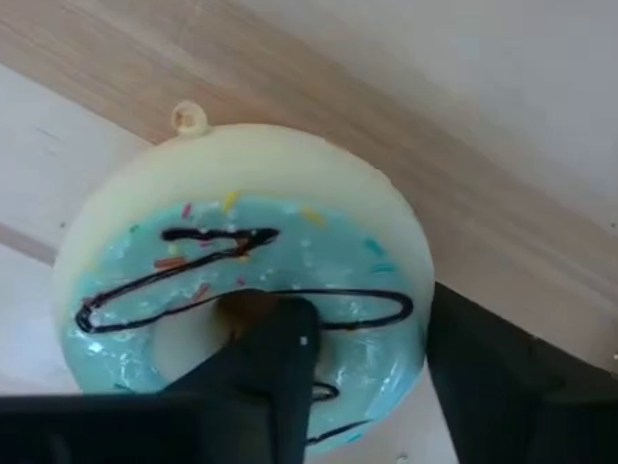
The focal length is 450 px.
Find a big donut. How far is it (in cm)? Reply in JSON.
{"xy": [244, 209], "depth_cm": 7.9}
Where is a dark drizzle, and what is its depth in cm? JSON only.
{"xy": [252, 238], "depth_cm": 8.1}
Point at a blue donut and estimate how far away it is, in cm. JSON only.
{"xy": [209, 248], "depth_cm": 8.2}
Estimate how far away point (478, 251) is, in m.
0.11
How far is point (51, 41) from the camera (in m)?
0.09
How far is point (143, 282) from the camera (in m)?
0.08
